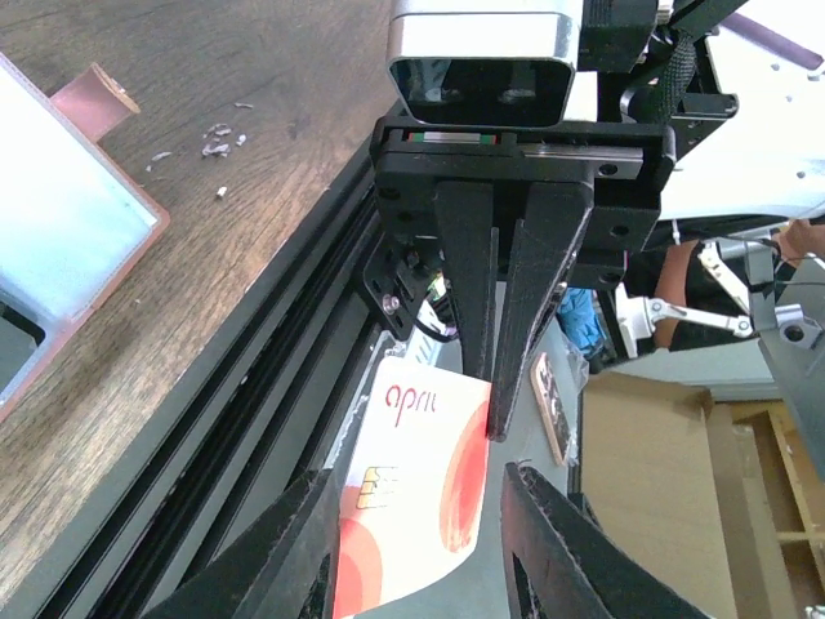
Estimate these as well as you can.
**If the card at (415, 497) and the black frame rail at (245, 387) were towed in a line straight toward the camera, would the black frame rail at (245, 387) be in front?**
no

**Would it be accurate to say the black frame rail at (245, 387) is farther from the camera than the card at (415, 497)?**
yes

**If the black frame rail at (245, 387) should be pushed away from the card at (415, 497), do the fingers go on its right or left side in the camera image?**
right

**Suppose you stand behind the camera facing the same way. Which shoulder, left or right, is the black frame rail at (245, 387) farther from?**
right

